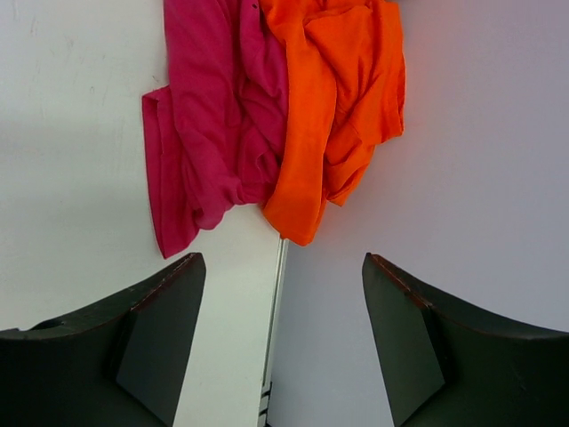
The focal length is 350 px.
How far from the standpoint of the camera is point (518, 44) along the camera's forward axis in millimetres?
332

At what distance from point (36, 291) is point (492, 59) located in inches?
17.95

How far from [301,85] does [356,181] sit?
0.126 meters

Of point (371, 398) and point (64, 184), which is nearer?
point (64, 184)

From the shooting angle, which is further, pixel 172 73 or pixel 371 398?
pixel 371 398

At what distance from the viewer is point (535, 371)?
0.049m

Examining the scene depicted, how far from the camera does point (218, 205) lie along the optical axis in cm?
31.6

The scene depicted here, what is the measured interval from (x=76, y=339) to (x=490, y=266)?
0.383 m

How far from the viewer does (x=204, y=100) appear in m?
0.306

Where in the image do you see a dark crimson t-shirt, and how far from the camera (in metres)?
(213,133), 0.317 metres

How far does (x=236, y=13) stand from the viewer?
0.996ft

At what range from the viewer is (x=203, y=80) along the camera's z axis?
0.990 ft

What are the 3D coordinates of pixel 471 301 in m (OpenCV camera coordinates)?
(0.199, 0.093, 0.363)

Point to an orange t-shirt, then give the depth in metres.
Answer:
(338,98), 0.361 metres

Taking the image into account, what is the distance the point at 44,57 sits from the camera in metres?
0.237

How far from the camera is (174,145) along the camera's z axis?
31.3 cm

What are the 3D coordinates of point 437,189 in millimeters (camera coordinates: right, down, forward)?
(172, -25, 384)

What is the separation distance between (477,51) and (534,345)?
0.396 m
